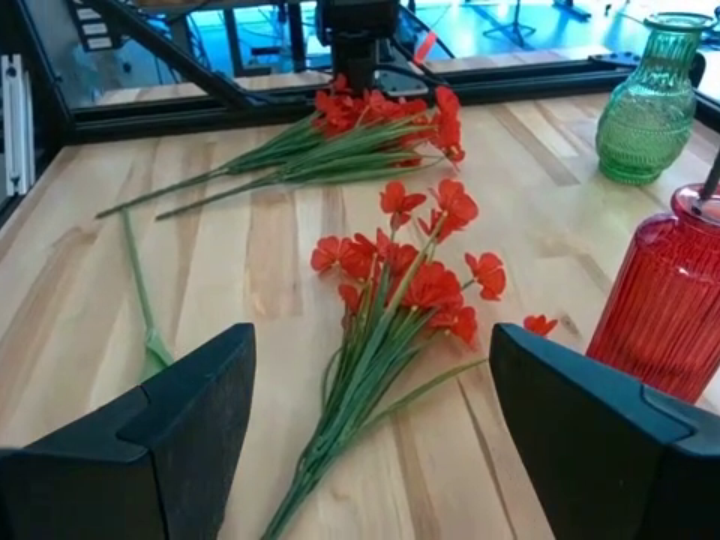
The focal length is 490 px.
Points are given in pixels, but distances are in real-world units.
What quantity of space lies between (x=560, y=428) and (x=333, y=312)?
258 mm

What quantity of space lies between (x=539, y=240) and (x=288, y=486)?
0.266 meters

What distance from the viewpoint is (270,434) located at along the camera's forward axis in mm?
265

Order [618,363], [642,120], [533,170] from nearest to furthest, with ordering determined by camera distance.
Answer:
[618,363]
[642,120]
[533,170]

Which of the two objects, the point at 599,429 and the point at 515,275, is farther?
the point at 515,275

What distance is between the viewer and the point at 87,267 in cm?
38.3

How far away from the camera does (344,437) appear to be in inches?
9.84

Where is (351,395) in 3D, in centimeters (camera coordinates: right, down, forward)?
(-0.5, 6.7, 26.1)

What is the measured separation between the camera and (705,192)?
19.5 centimetres

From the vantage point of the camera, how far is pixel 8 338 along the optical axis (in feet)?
1.070

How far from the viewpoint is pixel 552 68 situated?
0.642m

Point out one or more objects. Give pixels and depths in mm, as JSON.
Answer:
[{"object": "green vase", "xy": [653, 99], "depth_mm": 408}]

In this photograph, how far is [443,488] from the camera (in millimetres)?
241

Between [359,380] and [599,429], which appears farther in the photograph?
[359,380]

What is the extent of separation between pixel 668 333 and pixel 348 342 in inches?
6.38

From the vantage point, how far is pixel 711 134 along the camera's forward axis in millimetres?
522

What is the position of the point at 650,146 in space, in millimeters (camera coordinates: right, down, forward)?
(245, -105, 419)

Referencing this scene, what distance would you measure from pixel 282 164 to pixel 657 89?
1.118ft
